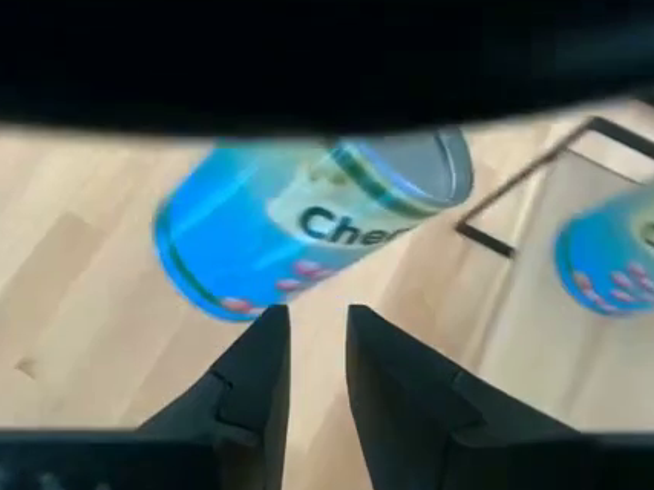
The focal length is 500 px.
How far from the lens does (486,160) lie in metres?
0.52

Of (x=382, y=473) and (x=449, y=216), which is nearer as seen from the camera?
(x=382, y=473)

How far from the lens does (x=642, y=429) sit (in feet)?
0.98

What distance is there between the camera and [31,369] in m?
0.36

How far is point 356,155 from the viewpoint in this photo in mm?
133

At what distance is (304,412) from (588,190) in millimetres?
260

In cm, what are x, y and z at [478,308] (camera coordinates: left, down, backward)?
(-13.3, 5.7, -46.5)

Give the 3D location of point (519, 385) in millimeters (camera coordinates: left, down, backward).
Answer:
(-106, 78, -292)

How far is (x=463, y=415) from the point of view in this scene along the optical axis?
65 millimetres

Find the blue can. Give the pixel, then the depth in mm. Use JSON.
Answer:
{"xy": [293, 224], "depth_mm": 152}

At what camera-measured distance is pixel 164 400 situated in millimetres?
382

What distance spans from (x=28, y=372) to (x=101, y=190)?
165 millimetres

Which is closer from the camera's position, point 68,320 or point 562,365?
point 562,365

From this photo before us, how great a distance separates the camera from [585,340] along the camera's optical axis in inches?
12.17

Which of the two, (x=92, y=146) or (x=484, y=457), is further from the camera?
(x=92, y=146)

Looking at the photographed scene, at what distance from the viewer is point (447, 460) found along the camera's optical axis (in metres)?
0.06

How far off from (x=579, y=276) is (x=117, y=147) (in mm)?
378

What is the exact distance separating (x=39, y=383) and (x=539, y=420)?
0.40 m
